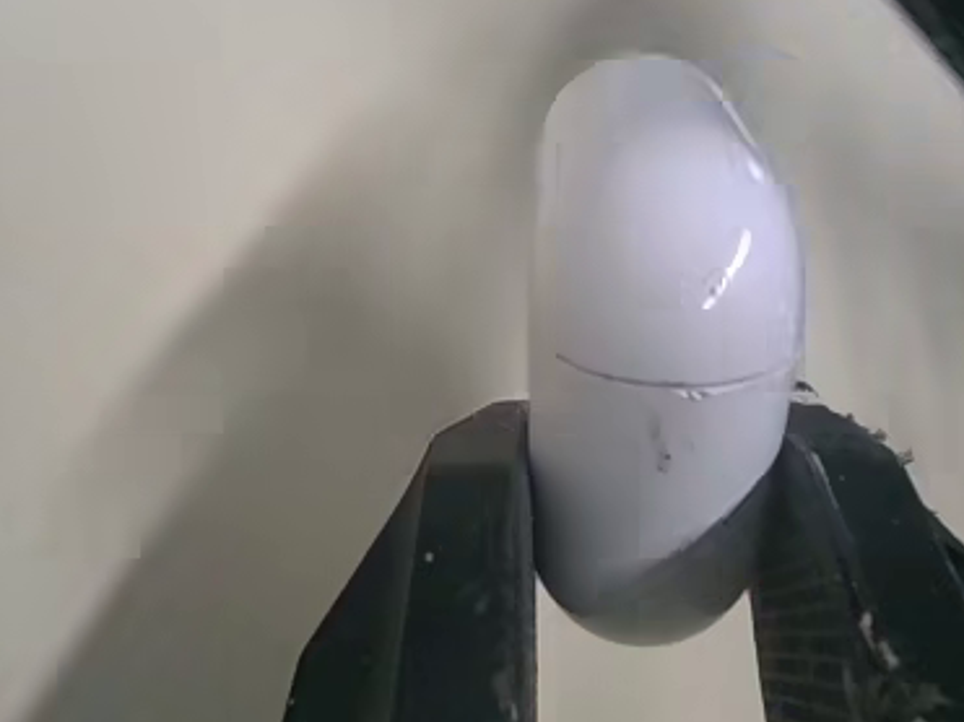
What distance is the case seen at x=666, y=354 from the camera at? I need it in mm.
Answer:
69
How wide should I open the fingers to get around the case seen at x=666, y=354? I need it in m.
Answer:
0.02
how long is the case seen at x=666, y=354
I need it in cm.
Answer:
5
